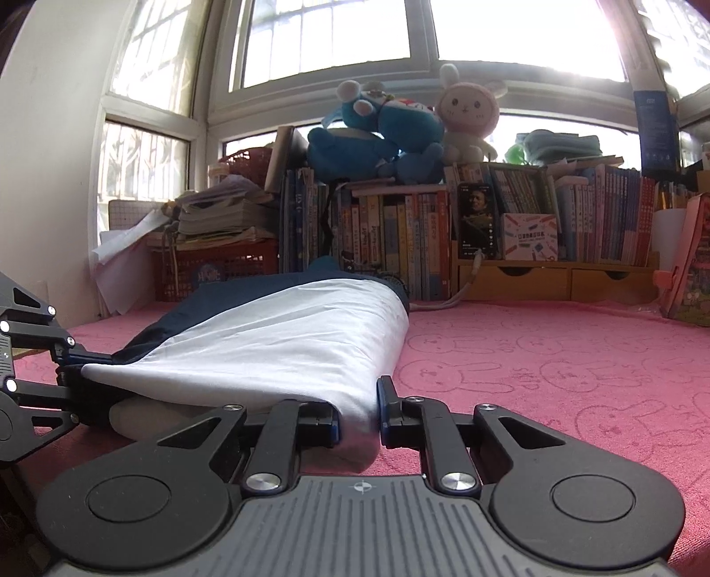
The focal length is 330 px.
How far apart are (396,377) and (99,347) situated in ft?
1.373

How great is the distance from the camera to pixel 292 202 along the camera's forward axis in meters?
0.667

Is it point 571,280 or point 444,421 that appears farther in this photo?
point 571,280

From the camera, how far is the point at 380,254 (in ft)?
2.278

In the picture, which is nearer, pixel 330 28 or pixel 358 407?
pixel 358 407

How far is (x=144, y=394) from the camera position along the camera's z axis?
0.424 feet

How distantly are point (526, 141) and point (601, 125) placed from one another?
1.039ft

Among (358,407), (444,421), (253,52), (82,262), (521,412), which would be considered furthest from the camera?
(253,52)

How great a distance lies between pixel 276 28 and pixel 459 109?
0.746 metres

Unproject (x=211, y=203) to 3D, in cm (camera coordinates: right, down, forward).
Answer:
(-33.9, -23.2, 66.5)

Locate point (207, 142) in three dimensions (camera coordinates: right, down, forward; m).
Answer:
(-0.510, -0.539, 0.910)

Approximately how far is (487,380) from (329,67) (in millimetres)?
897

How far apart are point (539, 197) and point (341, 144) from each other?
44.6 cm

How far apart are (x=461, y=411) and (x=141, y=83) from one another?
1.071 metres

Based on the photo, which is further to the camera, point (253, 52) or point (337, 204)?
point (253, 52)

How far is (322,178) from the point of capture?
67.7 centimetres

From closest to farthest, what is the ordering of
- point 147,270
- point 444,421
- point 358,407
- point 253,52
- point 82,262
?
point 444,421
point 358,407
point 82,262
point 147,270
point 253,52

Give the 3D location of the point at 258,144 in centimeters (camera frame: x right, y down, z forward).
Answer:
(-31.9, -49.8, 90.0)

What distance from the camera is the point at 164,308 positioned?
65.5cm

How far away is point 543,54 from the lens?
24.96 inches

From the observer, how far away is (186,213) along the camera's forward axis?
0.681 meters

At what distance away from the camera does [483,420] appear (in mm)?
81

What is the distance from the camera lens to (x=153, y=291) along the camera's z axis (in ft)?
2.439
